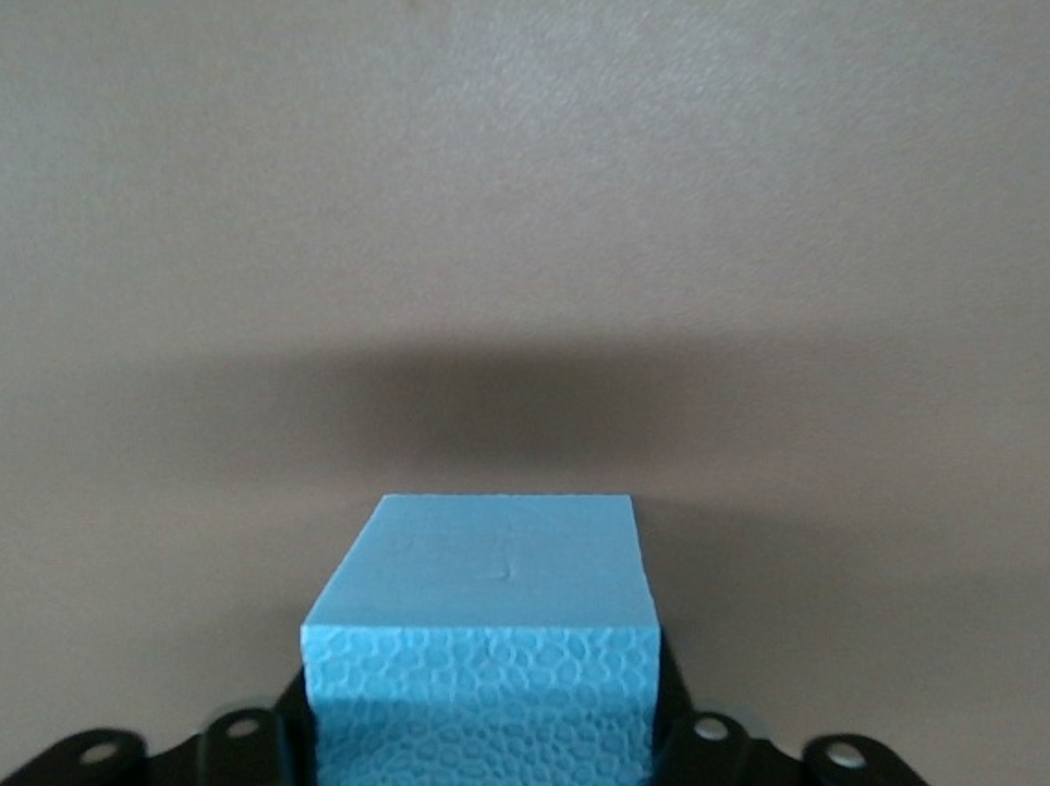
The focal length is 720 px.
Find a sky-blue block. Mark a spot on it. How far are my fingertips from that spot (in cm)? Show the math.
Where the fingertips would meet: pixel (497, 658), depth ≈ 16.4 cm
Sky-blue block: pixel (481, 637), depth ≈ 11.9 cm
Ahead = object depth - fingertip depth = 11.9 - 16.4 = -4.5 cm
Right of the fingertips ≈ 0.0 cm
Down from the fingertips ≈ -2.1 cm
Total distance = √(ahead² + right² + down²) = √((-4.5)² + 0.0² + (-2.1)²) = 5.0 cm
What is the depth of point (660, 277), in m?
0.16
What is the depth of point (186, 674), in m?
0.18
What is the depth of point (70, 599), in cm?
17.8
